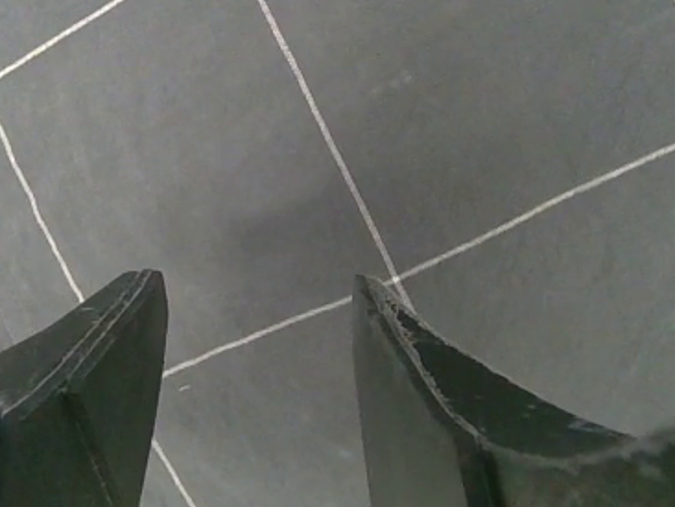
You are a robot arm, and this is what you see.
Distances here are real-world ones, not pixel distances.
A straight line from the point at 39,362 to the point at 24,161 would be 12.6 cm long.
The camera sees the point at 128,152 at a depth of 19.4 cm.
The point at 292,378 sits 20.2 cm from the camera.
The point at 497,235 appears at a camera distance of 18.6 cm.
The distance from the camera to the point at 572,100 is 17.6 cm.
